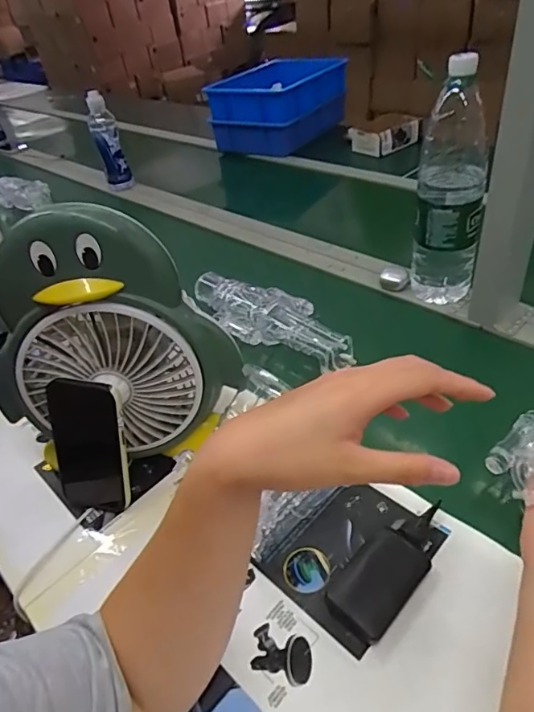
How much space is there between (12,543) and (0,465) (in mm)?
108

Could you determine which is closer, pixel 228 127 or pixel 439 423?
pixel 439 423

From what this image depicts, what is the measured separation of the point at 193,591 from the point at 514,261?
0.609 m

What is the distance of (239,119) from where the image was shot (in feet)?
4.481

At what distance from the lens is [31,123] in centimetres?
242.3

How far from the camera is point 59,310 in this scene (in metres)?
0.451

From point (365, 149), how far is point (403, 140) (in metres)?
0.105

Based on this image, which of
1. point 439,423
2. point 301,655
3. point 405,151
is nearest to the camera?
point 301,655

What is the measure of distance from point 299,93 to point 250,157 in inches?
8.91

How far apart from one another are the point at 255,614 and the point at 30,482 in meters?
0.350

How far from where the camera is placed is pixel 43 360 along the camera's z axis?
48.8 centimetres

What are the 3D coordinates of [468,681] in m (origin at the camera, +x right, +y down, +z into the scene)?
(0.144, 0.233, 0.351)

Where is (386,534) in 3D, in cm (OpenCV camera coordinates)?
(11.2, 16.7, 45.9)

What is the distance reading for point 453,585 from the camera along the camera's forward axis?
412 mm

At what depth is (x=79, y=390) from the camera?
479 millimetres

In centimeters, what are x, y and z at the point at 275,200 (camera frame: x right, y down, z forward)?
(2.8, -52.2, 164.5)

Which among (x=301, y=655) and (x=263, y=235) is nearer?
(x=301, y=655)

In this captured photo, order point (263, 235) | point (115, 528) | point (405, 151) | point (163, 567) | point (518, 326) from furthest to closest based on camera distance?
point (405, 151), point (263, 235), point (518, 326), point (115, 528), point (163, 567)

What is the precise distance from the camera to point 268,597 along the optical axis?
0.439 meters

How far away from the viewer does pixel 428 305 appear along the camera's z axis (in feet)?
2.492

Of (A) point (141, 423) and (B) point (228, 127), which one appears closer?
(A) point (141, 423)

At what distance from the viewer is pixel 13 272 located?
0.445 m

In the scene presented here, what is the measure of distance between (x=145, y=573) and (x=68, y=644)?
6.3 cm
